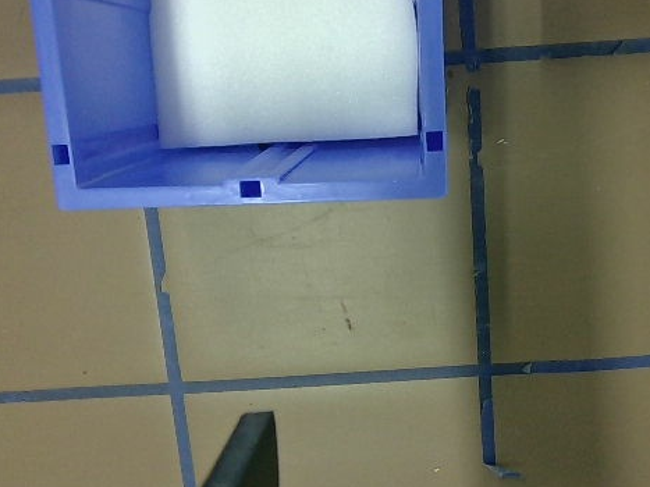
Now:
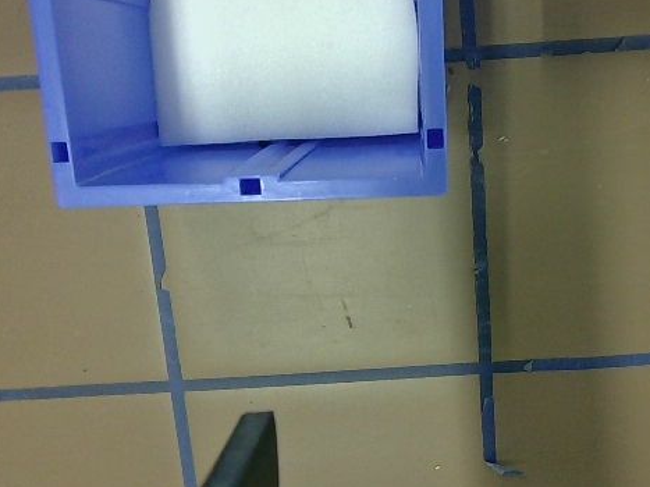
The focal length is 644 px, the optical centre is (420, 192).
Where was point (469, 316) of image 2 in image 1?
[469, 318]
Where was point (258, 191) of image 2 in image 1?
[258, 193]
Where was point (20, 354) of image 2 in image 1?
[20, 356]
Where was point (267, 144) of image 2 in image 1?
[267, 146]
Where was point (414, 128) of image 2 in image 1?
[413, 131]
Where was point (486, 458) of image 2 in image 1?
[485, 460]
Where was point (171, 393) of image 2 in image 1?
[171, 395]
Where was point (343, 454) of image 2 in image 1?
[342, 456]
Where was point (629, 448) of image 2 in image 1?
[628, 450]
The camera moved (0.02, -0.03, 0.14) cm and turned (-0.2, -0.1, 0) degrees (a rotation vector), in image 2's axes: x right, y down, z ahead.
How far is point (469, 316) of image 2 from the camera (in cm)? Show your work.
Match in image 1: (469, 318)
Lens distortion: small
Without the rotation = (469, 318) rotated by (0.2, 0.1, 0) degrees = (470, 316)
Shift in x = 470 - 469 = 1 px, too small to triangulate
Depth ≈ 47.9 cm
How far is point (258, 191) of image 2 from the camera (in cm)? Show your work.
Match in image 1: (258, 193)
Lens distortion: small
Without the rotation = (258, 193) rotated by (0.2, 0.1, 0) degrees = (259, 191)
Shift in x = 259 - 258 = 1 px, too small to triangulate
Depth ≈ 33.1 cm
